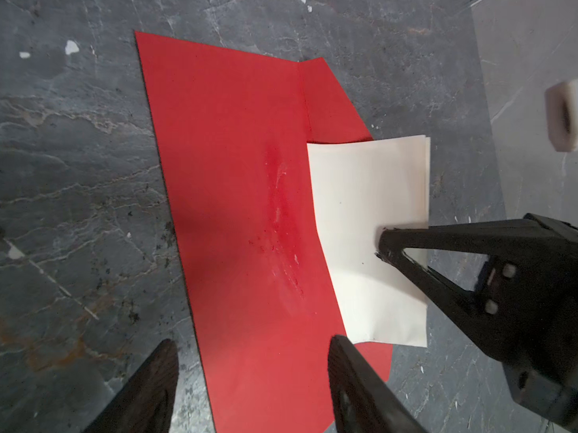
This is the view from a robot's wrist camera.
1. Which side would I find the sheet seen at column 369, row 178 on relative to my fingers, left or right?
I'd say right.
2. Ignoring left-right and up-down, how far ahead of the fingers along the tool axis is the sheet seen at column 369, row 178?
About 10.3 centimetres.
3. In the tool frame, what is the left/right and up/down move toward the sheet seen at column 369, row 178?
Go 7.9 centimetres right and 2.3 centimetres up.
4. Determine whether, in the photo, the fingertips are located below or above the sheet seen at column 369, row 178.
In the photo, the fingertips are below the sheet seen at column 369, row 178.
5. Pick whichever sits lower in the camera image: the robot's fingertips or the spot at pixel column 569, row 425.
In the camera image, the spot at pixel column 569, row 425 appears lower than the robot's fingertips.
